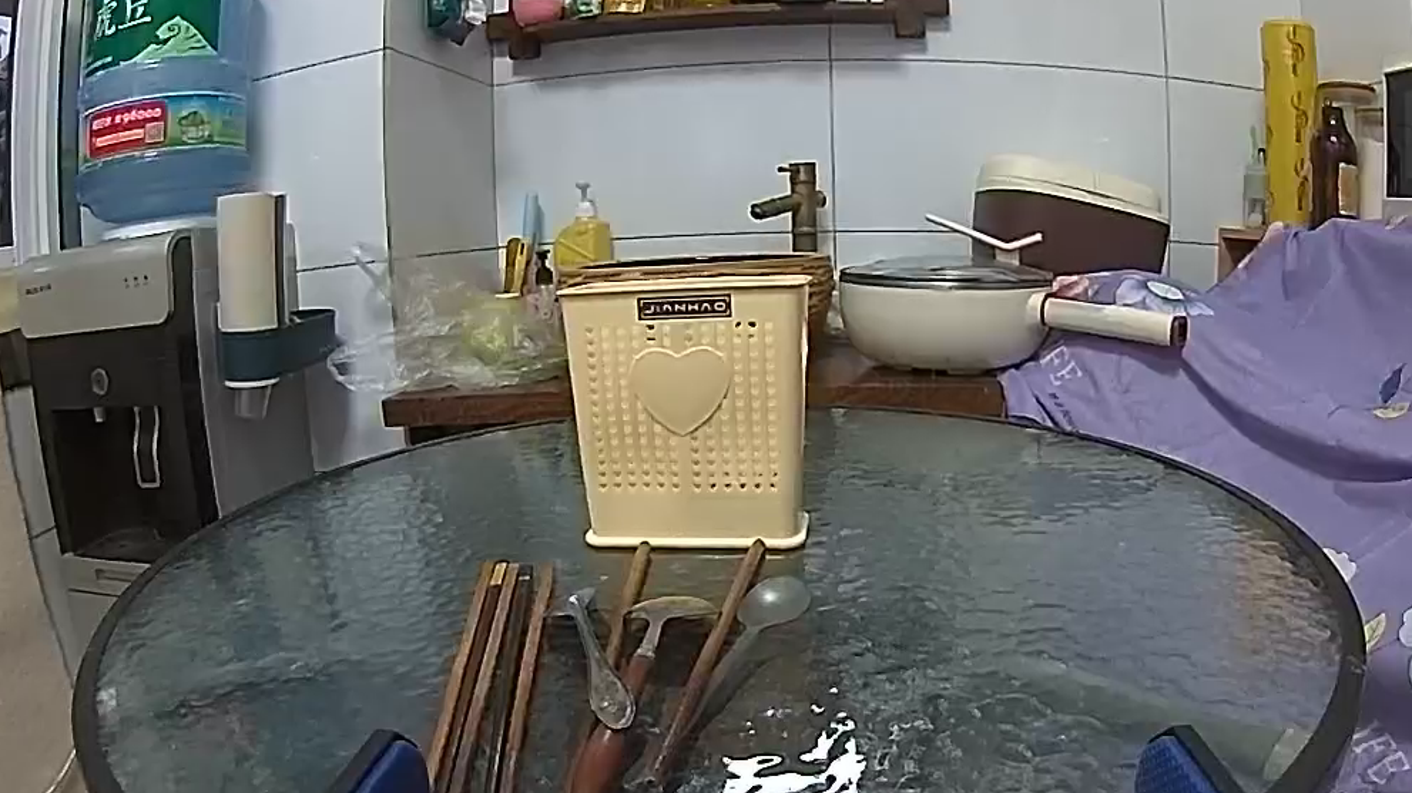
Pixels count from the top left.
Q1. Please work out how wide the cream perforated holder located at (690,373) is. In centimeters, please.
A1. 13

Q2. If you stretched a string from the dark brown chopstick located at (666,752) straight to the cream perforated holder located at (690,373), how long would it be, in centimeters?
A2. 24

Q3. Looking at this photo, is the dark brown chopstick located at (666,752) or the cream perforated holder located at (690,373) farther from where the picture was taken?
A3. cream perforated holder

